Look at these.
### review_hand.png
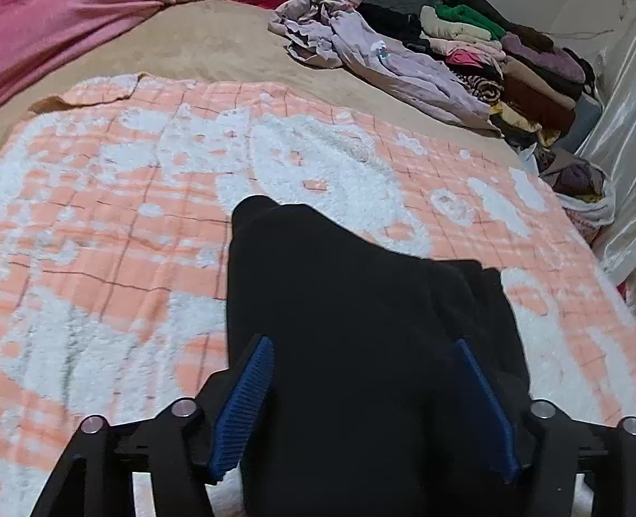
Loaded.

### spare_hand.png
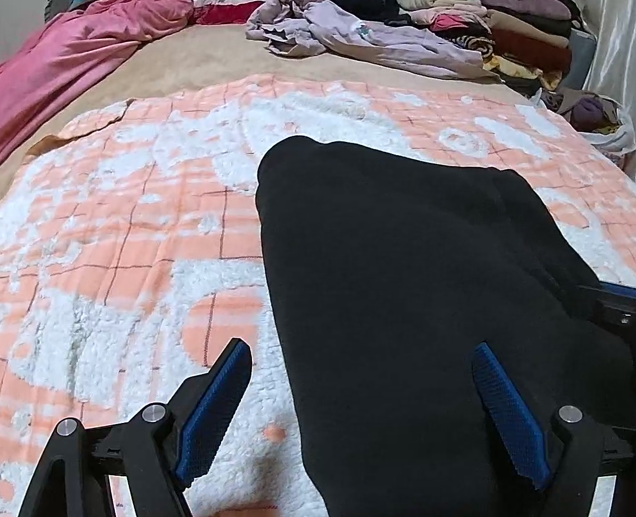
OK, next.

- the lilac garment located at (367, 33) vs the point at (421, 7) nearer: the lilac garment located at (367, 33)
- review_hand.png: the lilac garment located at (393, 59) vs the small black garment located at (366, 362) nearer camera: the small black garment
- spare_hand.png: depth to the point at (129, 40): 76.6 cm
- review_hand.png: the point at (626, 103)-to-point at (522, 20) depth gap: 47.2 cm
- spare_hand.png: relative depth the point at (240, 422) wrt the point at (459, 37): -104.0 cm
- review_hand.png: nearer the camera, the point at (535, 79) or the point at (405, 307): the point at (405, 307)
